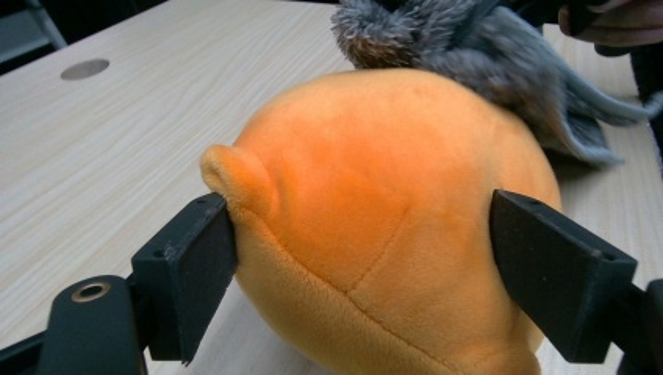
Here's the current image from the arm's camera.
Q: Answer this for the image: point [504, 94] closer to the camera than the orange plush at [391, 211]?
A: No
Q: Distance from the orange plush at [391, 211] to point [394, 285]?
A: 2.3 cm
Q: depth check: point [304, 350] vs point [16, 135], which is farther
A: Point [16, 135]
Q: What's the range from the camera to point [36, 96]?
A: 33.6 cm
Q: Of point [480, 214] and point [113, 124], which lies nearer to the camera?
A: Point [480, 214]
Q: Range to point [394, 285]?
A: 8.2 cm
